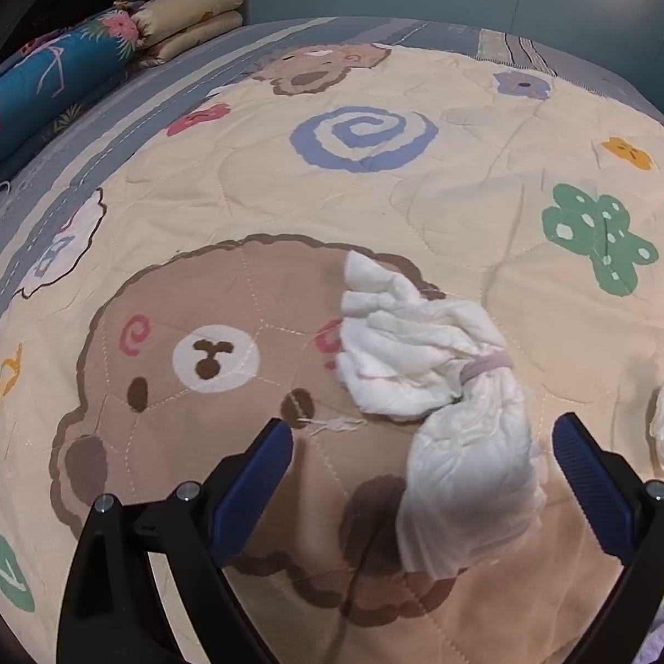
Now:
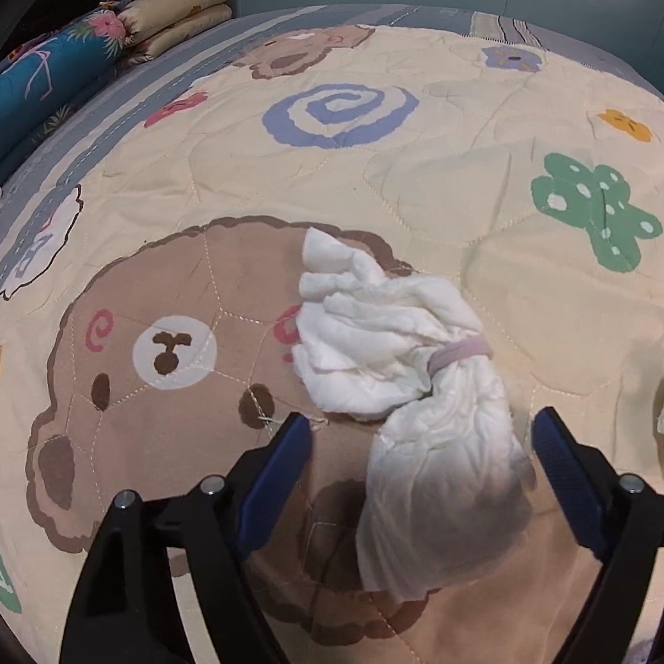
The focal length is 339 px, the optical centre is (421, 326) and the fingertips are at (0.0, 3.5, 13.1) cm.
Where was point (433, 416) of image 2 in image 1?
[466, 417]
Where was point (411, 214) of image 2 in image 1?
[436, 239]
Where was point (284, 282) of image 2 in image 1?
[323, 298]
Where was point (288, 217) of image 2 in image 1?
[323, 238]
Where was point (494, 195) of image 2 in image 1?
[509, 224]
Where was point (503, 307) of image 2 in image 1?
[519, 326]
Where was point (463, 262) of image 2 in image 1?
[483, 285]
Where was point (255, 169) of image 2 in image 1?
[287, 188]
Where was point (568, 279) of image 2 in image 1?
[573, 301]
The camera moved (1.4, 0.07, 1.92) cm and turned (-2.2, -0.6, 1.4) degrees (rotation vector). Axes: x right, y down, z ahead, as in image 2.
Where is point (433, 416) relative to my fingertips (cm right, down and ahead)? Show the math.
Same point in image 1: (466, 417)
Lens distortion: small
With the camera's turn undone = (466, 417) rotated by (2.2, 0.6, -1.4) degrees = (471, 402)
Parallax in x = 471 - 433 = 38 px
Pixels from centre = 471 - 421 = 50 px
Depth = (focal length × move right - pixels from centre × move ahead) / parallax = (339 × 1.4 - 50 × 1.92) / 38 = (474.6 - 96) / 38 = 378.6 / 38 = 10.0 cm
Right of the camera = (x - centre x) × depth / focal length = (433 - 421) × 10.0 / 339 = 0.4 cm
Down from the camera = (y - centre y) × depth / focal length = (416 - 326) × 10.0 / 339 = 2.7 cm
Offset = (right, down, depth) - fingertips = (0.4, 2.7, 10.0) - (0.0, 3.5, 13.1) = (0.4, -0.8, -3.1) cm
Between the fingers? maybe
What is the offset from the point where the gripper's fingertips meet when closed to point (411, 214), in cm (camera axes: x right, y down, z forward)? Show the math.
Same point in image 1: (436, 239)
Lens distortion: small
With the camera's turn undone = (436, 239) rotated by (2.2, 0.6, -1.4) degrees = (437, 225)
Parallax in x = 437 - 411 = 26 px
Pixels from centre = 437 - 421 = 16 px
Depth = (focal length × move right - pixels from centre × move ahead) / parallax = (339 × 1.4 - 16 × 1.92) / 26 = (474.6 - 30.72) / 26 = 443.88 / 26 = 17.1 cm
Right of the camera ≈ -0.5 cm
Down from the camera ≈ -5.9 cm
Offset = (right, down, depth) - fingertips = (-0.5, -5.9, 17.1) - (0.0, 3.5, 13.1) = (-0.5, -9.4, 4.0) cm
Between the fingers? no
